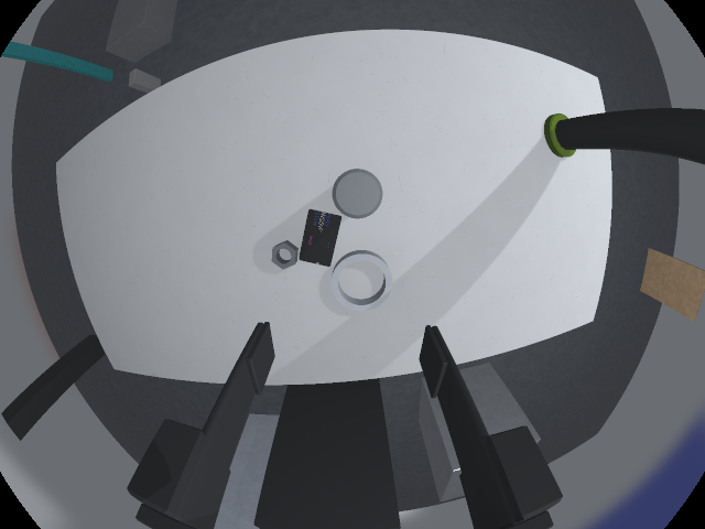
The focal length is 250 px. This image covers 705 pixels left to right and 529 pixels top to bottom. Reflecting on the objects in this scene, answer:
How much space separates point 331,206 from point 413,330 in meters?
0.27

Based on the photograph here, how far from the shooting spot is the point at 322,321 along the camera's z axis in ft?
1.47

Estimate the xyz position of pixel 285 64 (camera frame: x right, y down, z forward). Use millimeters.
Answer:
(-108, -325, 315)

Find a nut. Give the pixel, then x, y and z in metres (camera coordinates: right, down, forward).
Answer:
[280,259], at (-0.118, -0.008, 0.403)

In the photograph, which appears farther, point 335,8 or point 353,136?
point 335,8

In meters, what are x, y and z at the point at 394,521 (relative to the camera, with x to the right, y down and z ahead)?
(0.160, 0.970, 0.598)

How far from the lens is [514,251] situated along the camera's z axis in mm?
416

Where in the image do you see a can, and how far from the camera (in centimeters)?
(357,193), 25.5 centimeters

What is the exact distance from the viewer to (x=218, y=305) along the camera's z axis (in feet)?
1.44

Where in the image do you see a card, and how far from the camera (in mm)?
(320, 237), 402 mm

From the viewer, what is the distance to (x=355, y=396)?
133.3 cm

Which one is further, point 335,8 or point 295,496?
point 335,8

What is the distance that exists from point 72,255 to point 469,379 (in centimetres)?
212.5

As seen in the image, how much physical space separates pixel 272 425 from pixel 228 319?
1.71 m

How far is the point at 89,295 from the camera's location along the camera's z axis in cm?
43.1

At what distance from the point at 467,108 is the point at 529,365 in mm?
2192

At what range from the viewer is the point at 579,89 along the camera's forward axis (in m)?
0.30

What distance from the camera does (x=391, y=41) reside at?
0.30 meters

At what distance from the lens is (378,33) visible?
0.30 meters

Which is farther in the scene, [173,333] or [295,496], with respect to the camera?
[295,496]
